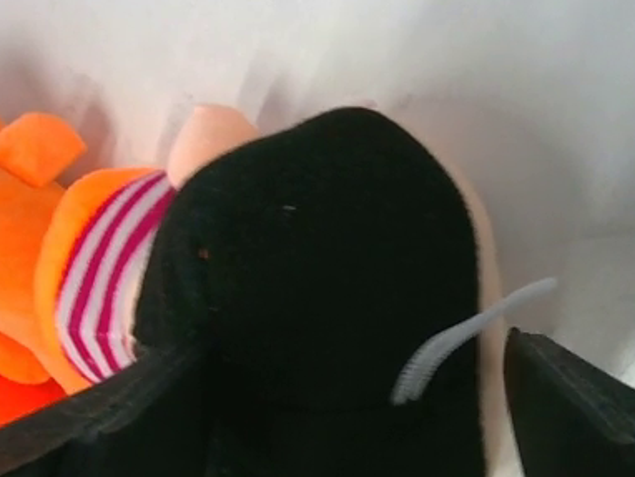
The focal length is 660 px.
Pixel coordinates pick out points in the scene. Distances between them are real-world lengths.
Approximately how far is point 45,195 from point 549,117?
0.683 feet

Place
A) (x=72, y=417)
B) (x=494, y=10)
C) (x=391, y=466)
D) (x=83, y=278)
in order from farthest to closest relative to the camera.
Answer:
(x=83, y=278) > (x=494, y=10) > (x=391, y=466) > (x=72, y=417)

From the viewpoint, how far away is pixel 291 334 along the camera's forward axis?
0.415 ft

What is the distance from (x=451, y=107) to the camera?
198mm

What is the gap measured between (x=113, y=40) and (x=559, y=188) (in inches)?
8.37

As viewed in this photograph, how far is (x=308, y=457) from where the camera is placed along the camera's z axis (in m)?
0.126

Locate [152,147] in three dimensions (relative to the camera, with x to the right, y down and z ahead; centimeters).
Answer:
(-7.1, -3.9, 28.9)

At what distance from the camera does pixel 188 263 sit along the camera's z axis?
13.3cm

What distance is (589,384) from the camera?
10.1 centimetres

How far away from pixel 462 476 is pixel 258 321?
5.2 centimetres

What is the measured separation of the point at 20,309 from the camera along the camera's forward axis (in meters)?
0.268

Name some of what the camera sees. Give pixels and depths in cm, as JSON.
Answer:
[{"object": "grey table", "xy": [634, 59], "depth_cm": 16.4}, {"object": "black-headed orange plush doll", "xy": [316, 291], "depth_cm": 12.7}]

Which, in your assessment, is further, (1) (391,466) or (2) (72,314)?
(2) (72,314)

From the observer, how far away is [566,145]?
0.579ft

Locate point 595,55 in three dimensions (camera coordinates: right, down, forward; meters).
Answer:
(0.074, -0.049, 0.170)

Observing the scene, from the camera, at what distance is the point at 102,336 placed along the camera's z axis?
0.203 meters

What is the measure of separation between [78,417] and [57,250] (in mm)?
140

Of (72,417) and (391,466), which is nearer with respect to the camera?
(72,417)
